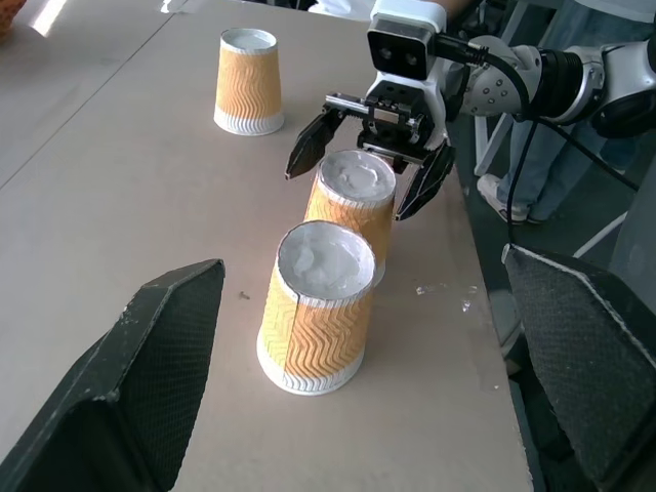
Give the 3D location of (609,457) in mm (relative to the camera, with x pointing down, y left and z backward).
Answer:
(34, -46, -65)

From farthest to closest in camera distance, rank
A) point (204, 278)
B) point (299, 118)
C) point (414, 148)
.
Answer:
1. point (299, 118)
2. point (414, 148)
3. point (204, 278)

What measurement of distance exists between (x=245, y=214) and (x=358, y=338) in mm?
155

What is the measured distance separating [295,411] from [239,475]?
44mm

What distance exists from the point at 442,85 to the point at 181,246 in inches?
9.06

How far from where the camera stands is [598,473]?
67mm

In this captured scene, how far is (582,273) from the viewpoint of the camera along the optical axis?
0.07 meters

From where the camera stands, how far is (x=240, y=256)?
0.991 ft

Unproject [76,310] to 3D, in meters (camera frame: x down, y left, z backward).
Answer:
(0.040, 0.159, -0.253)

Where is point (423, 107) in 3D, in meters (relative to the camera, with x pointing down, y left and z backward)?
(-0.101, -0.069, -0.294)

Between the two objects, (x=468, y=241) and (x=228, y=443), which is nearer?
(x=228, y=443)

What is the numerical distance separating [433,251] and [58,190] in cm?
30.9

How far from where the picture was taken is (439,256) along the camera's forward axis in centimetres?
33.4

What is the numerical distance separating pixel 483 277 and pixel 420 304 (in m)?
0.07

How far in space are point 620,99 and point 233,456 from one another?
405 mm

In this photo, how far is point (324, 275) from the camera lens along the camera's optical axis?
206 mm

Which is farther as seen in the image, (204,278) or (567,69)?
(567,69)

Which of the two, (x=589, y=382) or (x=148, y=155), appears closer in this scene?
(x=589, y=382)

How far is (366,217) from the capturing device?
253mm

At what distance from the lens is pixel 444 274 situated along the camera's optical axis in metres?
0.32

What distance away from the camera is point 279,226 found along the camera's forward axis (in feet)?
1.08

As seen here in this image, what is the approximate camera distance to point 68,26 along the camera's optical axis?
522 mm

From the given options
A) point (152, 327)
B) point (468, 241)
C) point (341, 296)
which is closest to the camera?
point (152, 327)
